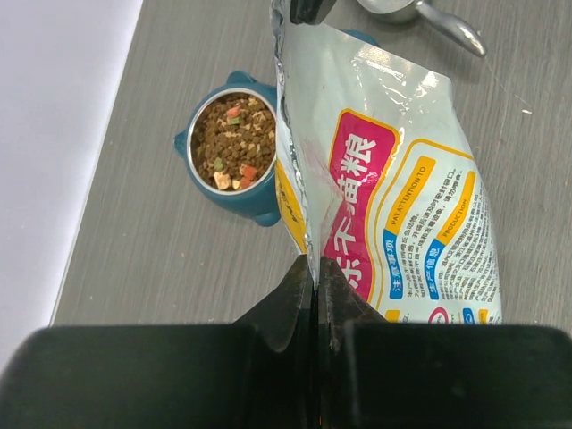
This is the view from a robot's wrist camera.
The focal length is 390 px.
camera to the surface at (550,316) longer than camera to the surface at (215,170)?
Answer:
no
I need to know which of the surface at (250,205) and the surface at (25,172) is farther from the camera.
Answer:
That's the surface at (25,172).
From the surface at (25,172), how far is the surface at (236,29)?
Answer:
That's roughly 14.7 in.
What distance is there between the surface at (250,205) and the surface at (298,318)?
Answer:
The distance is about 14.1 in.
